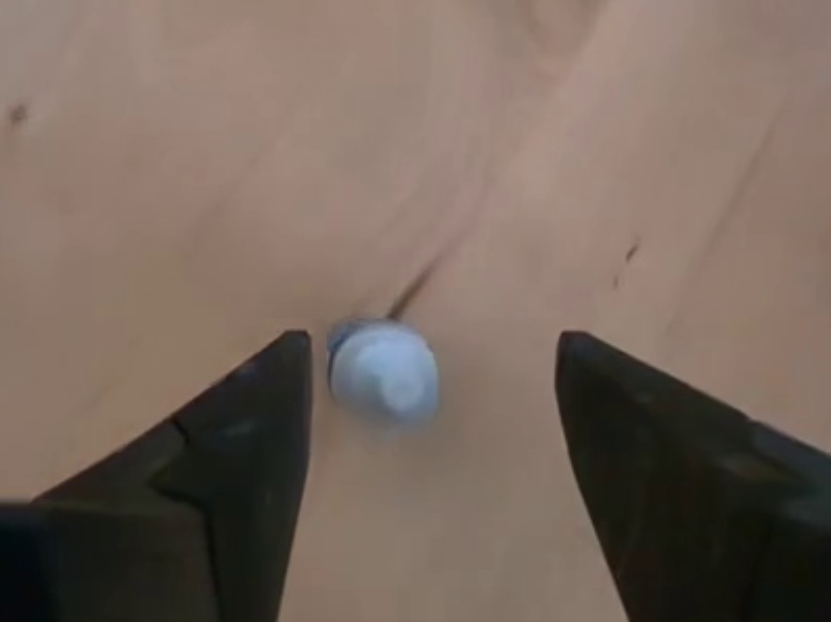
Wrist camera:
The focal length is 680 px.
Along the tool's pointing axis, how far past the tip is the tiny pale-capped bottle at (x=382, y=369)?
0.3 in.
